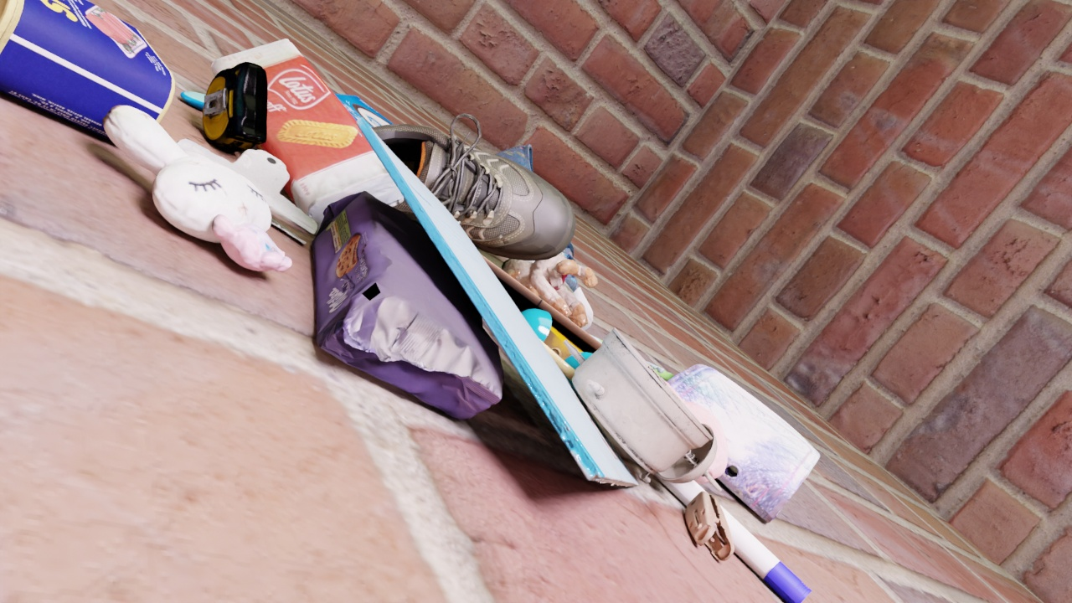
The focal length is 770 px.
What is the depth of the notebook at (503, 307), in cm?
49.8
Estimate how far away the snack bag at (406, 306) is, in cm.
47.3
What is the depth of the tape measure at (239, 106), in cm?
58.7
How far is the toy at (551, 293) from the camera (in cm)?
81.5
